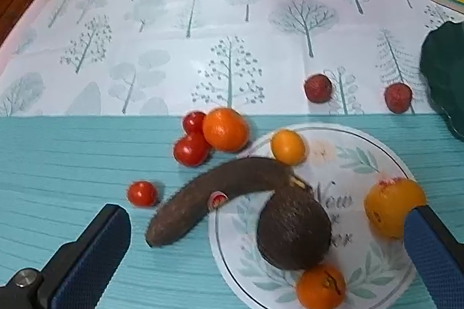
| range to the orange located at (224, 127) (mm) | 304 |
| the orange located at (224, 127) width, estimated (mm) | 44 |
